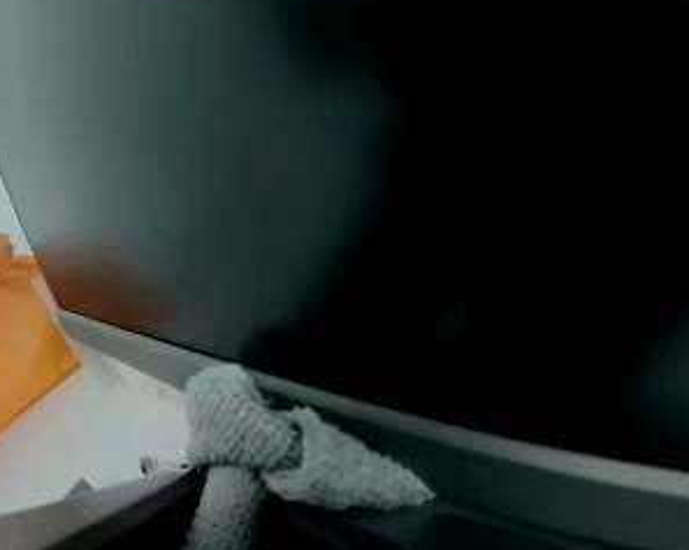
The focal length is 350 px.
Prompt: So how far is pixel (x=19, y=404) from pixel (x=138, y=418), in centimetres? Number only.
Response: 15.6

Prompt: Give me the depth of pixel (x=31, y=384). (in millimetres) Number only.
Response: 253

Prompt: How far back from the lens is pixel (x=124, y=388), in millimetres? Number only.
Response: 257

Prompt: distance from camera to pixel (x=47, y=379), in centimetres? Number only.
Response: 27.4

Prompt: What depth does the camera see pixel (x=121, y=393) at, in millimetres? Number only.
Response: 265

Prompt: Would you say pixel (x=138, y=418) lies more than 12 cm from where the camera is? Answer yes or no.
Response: yes

